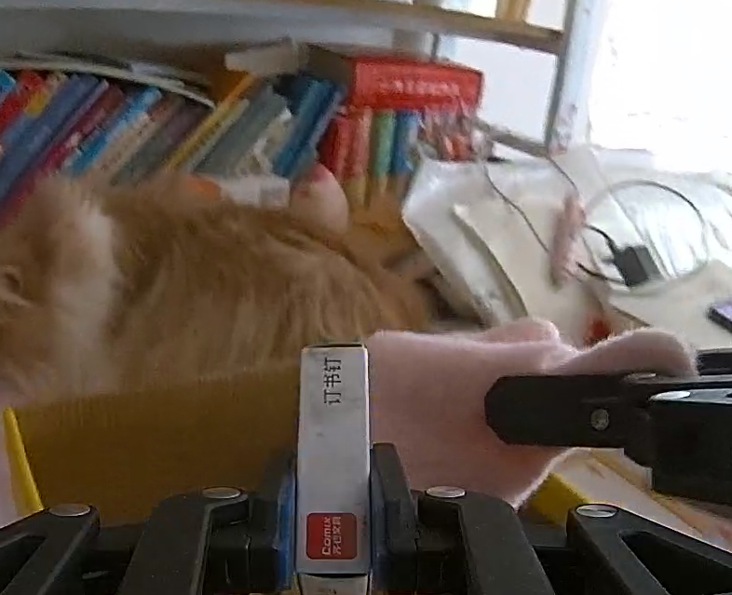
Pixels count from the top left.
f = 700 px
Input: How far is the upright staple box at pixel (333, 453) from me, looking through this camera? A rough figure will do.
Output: 13 cm
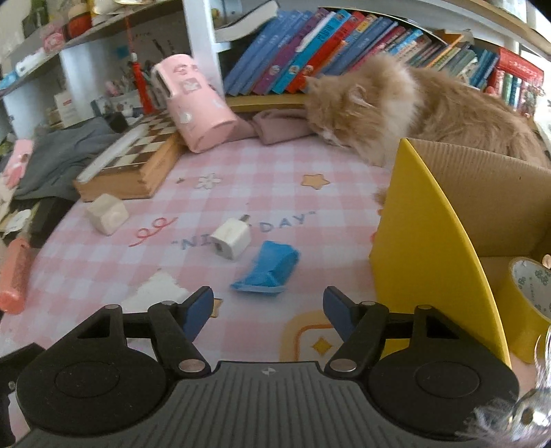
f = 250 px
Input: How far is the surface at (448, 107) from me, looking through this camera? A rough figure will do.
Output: 26 cm
